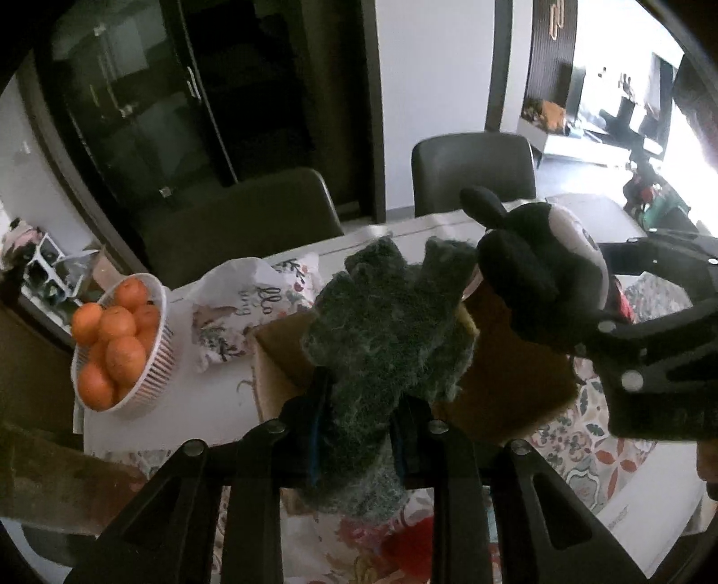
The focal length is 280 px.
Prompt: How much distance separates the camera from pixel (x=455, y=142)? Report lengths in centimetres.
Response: 48.7 centimetres.

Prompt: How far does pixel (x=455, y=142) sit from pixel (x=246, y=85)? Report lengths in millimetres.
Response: 1031 millimetres.

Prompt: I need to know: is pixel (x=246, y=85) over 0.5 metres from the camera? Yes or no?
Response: Yes.

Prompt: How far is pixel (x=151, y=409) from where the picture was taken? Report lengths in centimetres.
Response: 32.6 centimetres.

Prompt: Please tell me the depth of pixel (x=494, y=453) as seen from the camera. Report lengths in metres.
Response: 0.068 metres.

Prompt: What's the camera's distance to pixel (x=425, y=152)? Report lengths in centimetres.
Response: 47.4 centimetres.

